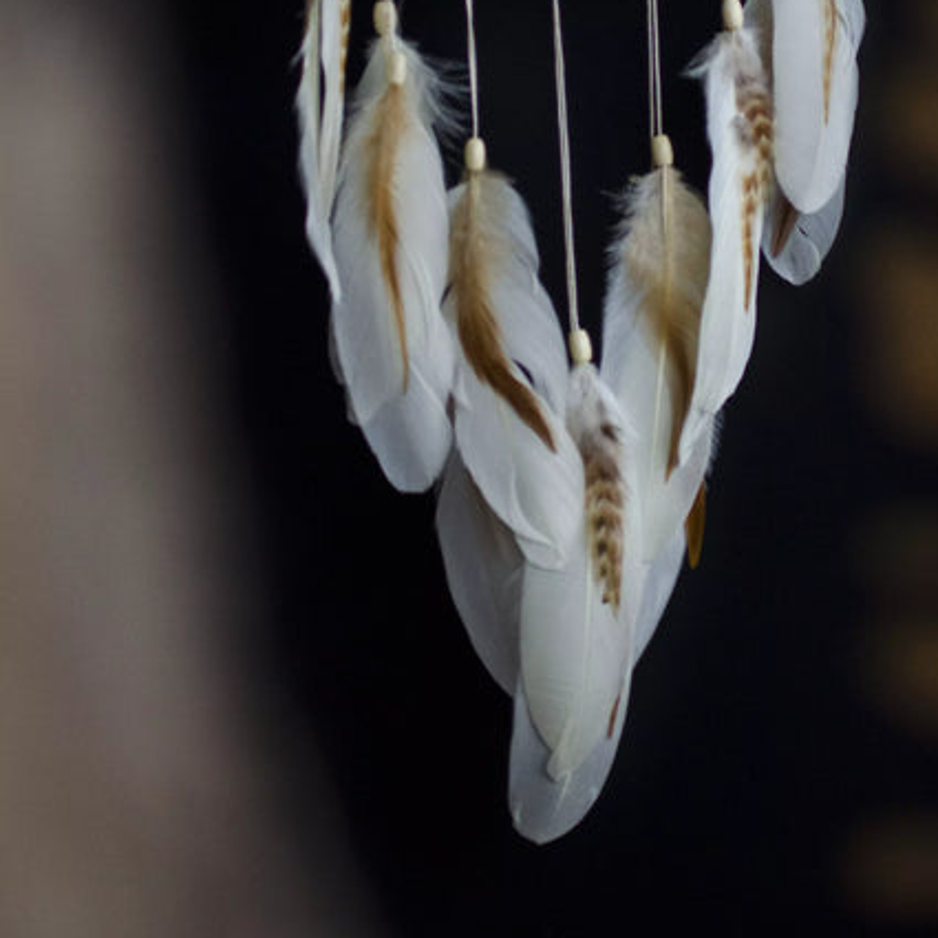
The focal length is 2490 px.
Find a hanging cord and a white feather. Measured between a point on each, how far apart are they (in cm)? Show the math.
Hanging cord: pixel (566, 157), depth ~ 79.4 cm
White feather: pixel (577, 632), depth ~ 75.9 cm
Offset in the image plane ~ 14.5 cm
Depth offset = 79.4 - 75.9 = 3.5 cm
Distance = sqrt(offset in the image plane**2 + depth offset**2) = sqrt(14.5**2 + 3.5**2) = 14.9 cm
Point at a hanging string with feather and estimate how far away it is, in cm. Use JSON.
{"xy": [393, 254], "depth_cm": 76.1}
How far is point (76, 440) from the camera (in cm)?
77.6
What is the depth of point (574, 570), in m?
0.760
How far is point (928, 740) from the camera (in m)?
0.831
